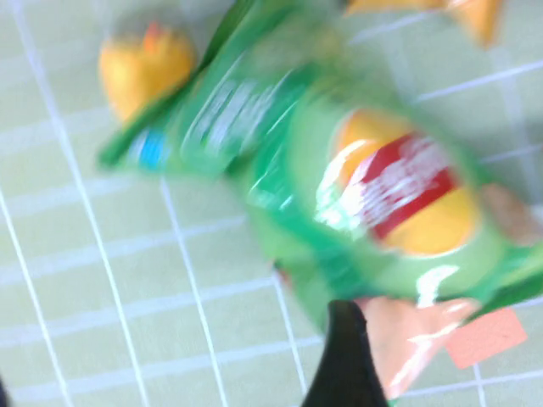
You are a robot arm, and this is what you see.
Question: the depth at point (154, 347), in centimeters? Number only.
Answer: 32.2

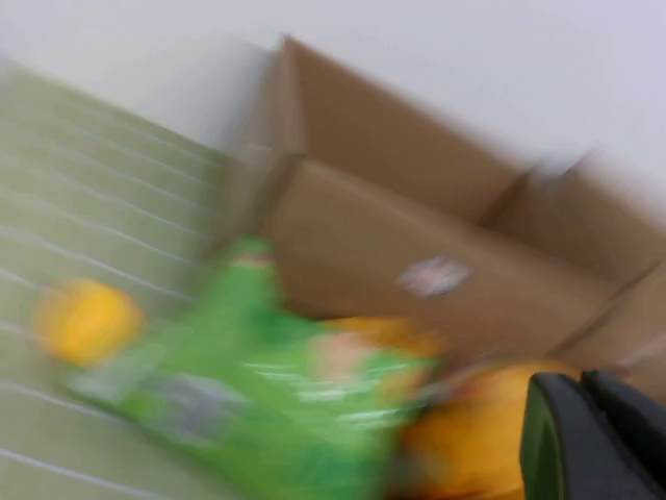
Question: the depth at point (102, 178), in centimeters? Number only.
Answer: 54.9

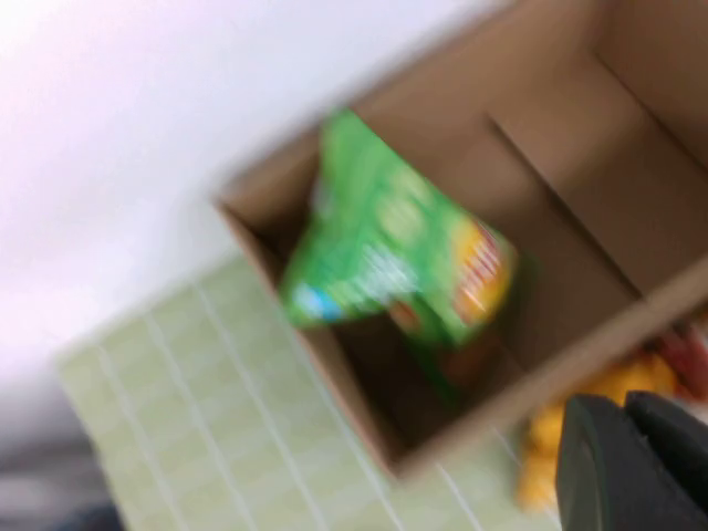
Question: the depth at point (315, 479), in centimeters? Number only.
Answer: 51.3

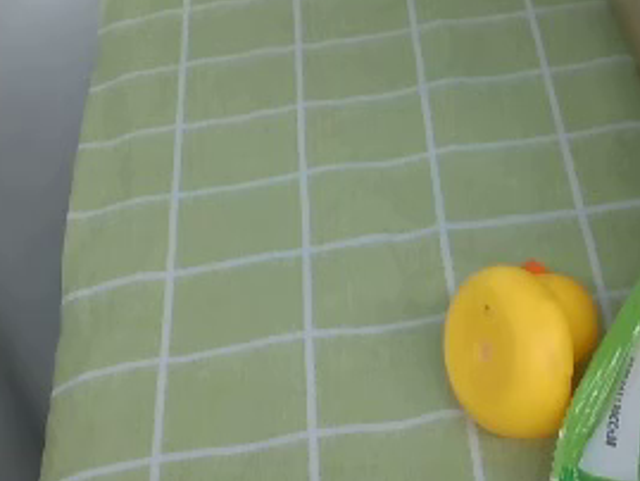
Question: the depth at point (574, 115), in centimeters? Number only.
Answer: 54.3

